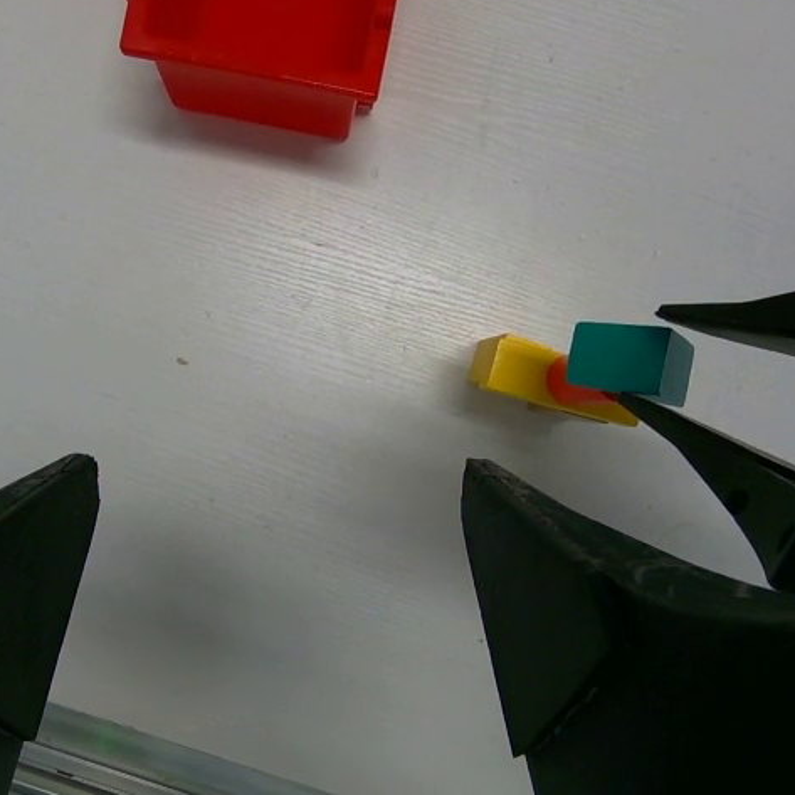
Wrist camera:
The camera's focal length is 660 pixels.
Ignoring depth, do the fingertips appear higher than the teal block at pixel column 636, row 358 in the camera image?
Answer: no
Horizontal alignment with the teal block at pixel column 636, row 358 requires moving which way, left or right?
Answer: right
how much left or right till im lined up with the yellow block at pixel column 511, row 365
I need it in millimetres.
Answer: 104 millimetres to the right
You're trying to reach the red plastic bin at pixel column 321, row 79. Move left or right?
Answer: right
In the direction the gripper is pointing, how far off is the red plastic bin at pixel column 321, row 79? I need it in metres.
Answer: 0.217 metres
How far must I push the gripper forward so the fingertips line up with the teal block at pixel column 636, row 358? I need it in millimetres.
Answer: 83 millimetres
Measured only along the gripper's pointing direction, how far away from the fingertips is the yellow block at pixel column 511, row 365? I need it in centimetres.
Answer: 12.8 centimetres
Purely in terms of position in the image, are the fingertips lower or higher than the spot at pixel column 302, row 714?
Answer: higher
